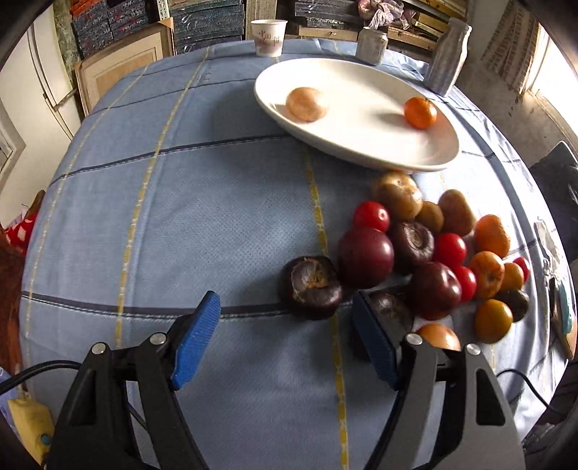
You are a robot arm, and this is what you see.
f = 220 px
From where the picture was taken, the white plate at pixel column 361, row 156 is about 6in away.
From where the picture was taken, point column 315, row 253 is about 6in away.
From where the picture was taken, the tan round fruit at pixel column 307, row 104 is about 8in away.
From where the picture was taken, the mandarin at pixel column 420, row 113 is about 8in away.
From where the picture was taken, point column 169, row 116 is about 9in away.
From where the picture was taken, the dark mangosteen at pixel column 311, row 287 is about 5in away.
